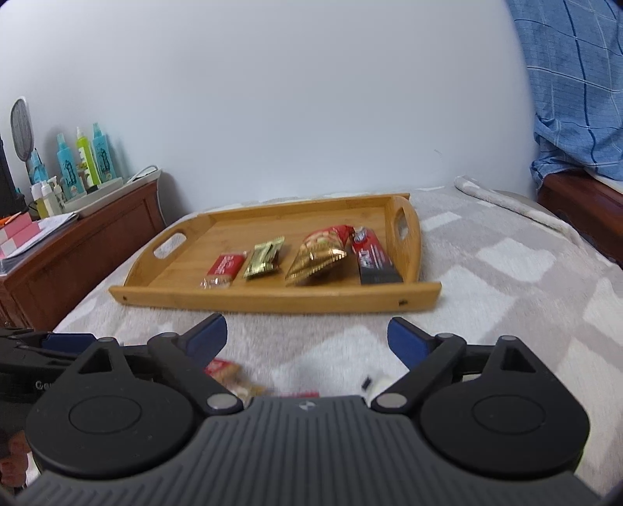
farther of the surface at (x=214, y=224) and the surface at (x=278, y=361) ... the surface at (x=214, y=224)
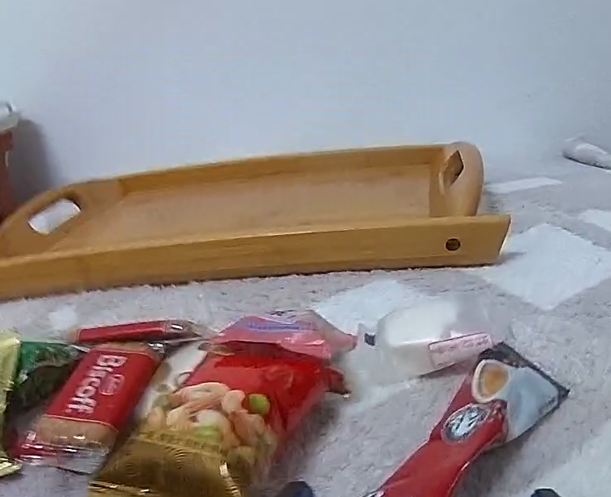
farther of the surface at (x=553, y=346) and the surface at (x=558, y=64) ... the surface at (x=558, y=64)
